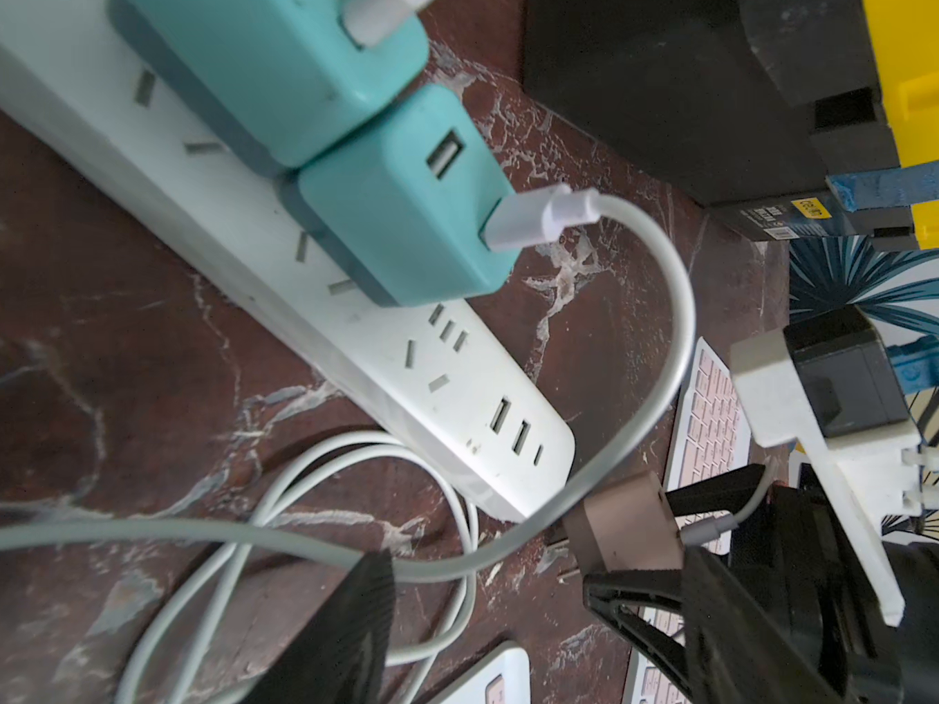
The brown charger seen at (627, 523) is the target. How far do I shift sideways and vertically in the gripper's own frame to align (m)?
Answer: right: 0.040, down: 0.082
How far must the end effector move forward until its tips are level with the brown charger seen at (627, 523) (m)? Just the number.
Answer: 0.077
